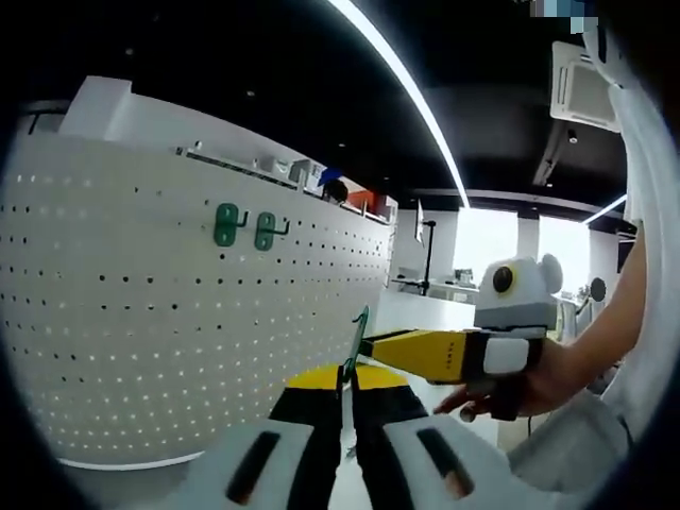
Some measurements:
[INFO] viewer distance to the white pegboard at <159, 351>: 15.3 cm
[INFO] depth at point <326, 300>: 35.5 cm
[INFO] true distance point <323, 265> to point <326, 300>: 5.9 cm
[INFO] more remote of point <154, 201> and point <323, 265>: Point <323, 265>
[INFO] more distant: point <452, 209> or point <392, 312>: Point <452, 209>
